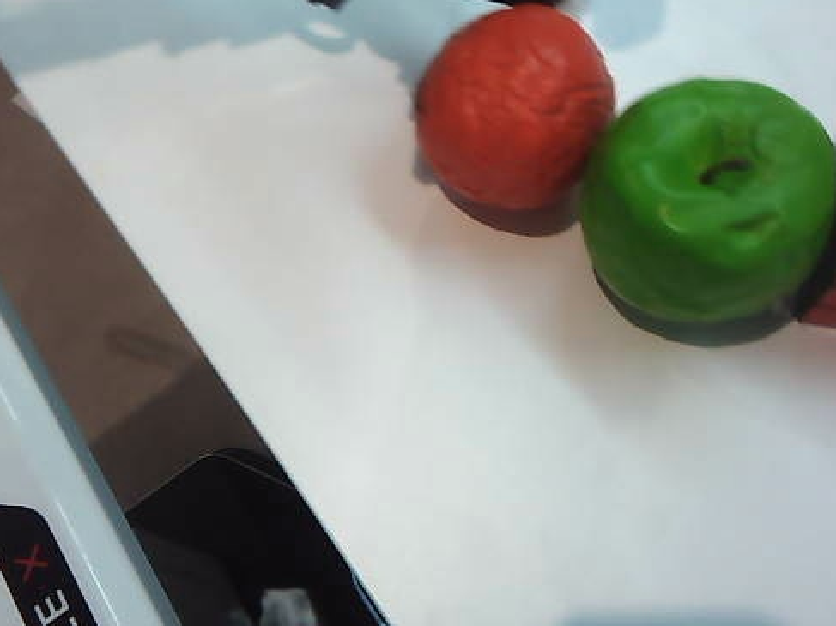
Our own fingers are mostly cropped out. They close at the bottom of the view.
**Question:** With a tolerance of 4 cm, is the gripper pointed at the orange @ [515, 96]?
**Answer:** nope

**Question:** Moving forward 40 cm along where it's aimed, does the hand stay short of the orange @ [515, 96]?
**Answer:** nope

